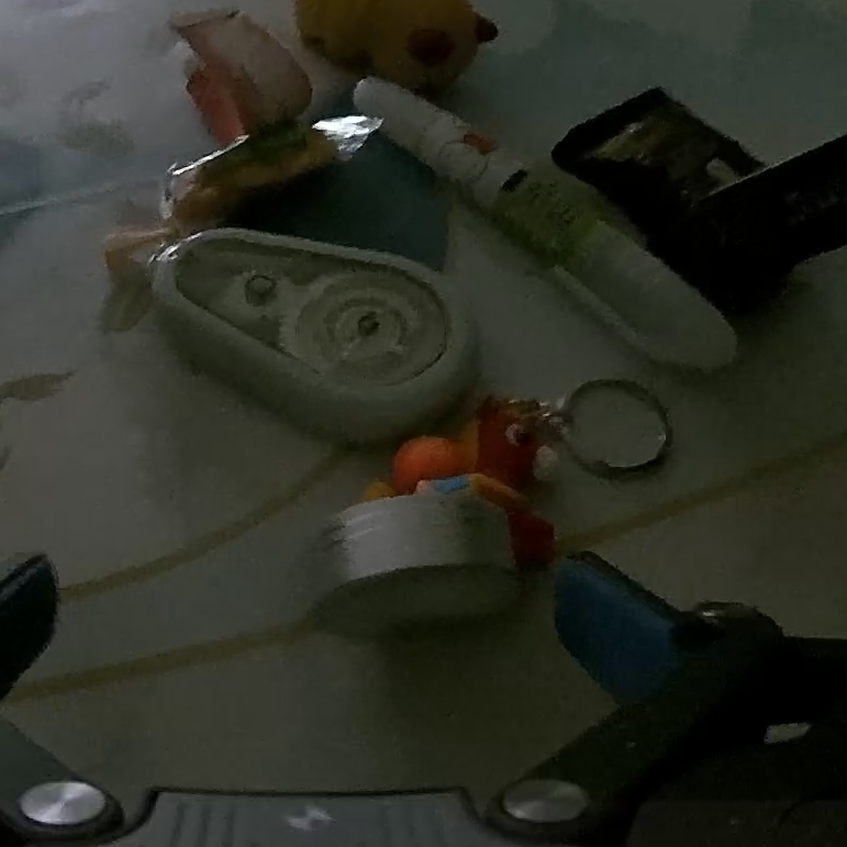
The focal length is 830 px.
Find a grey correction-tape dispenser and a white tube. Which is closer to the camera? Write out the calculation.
Grey correction-tape dispenser: pixel (315, 325), depth ≈ 19.7 cm
White tube: pixel (546, 215), depth ≈ 21.9 cm
Depths: 19.7 < 21.9
Answer: grey correction-tape dispenser
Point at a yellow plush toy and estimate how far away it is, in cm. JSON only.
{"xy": [387, 7], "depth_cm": 25.1}
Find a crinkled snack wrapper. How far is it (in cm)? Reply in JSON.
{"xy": [253, 160], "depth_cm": 23.0}
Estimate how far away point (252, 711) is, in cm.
15.5
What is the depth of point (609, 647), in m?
0.116
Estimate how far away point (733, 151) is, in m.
0.218
